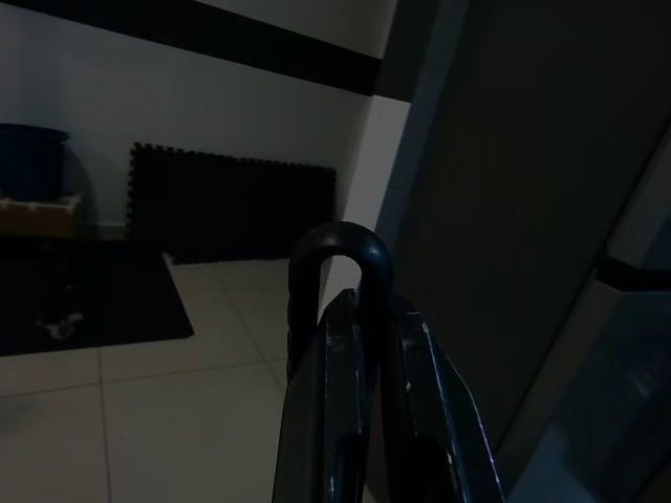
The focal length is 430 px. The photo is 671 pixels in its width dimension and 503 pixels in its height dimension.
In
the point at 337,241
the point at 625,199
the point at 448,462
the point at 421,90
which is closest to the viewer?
the point at 448,462

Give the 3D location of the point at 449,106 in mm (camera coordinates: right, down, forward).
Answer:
(215, -282, 823)

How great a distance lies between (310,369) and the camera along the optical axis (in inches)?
3.03

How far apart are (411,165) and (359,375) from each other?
83.7cm

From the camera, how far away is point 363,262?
0.090m

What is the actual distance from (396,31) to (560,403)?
0.740m

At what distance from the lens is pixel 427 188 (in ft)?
2.854

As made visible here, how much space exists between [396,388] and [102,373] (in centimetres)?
141.3

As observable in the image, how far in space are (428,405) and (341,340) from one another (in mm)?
21

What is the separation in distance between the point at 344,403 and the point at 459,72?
0.854 m

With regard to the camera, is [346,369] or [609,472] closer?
[346,369]

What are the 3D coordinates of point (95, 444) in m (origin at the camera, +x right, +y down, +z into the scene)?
(-0.593, 0.472, 1.028)

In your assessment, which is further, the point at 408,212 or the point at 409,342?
the point at 408,212

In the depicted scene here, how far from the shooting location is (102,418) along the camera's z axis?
1.106 meters

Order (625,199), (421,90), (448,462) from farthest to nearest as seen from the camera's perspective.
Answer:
(421,90), (625,199), (448,462)

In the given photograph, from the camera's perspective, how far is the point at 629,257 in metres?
0.545

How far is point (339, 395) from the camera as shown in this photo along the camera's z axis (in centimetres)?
7.0

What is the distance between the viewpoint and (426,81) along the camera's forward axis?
2.686 ft

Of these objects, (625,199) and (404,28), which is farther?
(404,28)

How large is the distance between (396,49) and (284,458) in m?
0.907

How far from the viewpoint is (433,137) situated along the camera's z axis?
0.850 metres

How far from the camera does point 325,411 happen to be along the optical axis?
6.8 centimetres

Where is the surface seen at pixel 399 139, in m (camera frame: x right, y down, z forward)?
(0.122, -0.223, 0.851)
